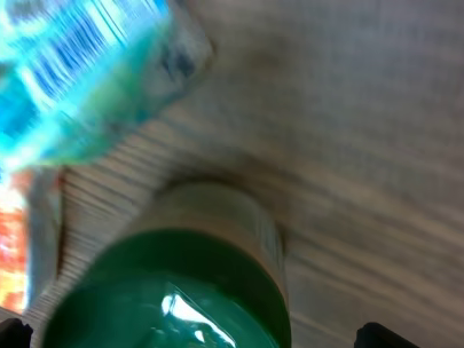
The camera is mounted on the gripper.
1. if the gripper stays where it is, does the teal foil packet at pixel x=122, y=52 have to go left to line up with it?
No.
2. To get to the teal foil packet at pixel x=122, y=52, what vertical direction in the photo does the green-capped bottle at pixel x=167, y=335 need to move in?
Up.
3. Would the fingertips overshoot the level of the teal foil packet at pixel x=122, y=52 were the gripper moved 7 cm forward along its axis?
Yes.
